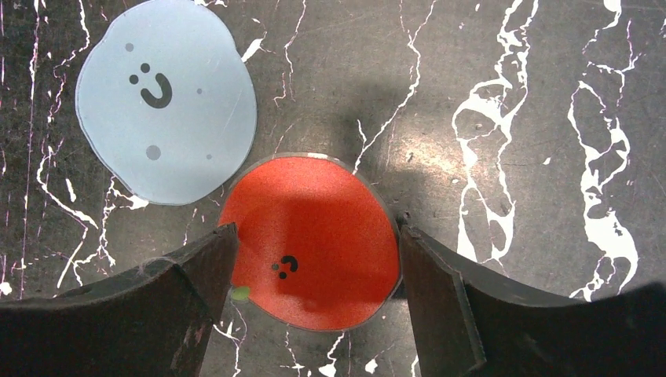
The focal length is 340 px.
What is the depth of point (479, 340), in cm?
7.1
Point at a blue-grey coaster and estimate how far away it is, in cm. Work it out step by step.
Pixel: (167, 102)
Edges: (90, 144), (241, 61)
Size in pixels = sqrt((241 - 90)^2 + (144 - 61)^2) = 172 px
Real size: about 8.2 cm
Depth = focal length * real size / size in pixels = 340 * 8.2 / 172 = 16.2 cm
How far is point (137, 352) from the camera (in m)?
0.073
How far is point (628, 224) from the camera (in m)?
0.145
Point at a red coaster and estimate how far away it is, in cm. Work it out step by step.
Pixel: (317, 269)
Edges: (236, 186), (384, 301)
Size in pixels = sqrt((384 - 236)^2 + (301 - 186)^2) = 187 px
Real size: about 8.5 cm
Depth = focal length * real size / size in pixels = 340 * 8.5 / 187 = 15.5 cm
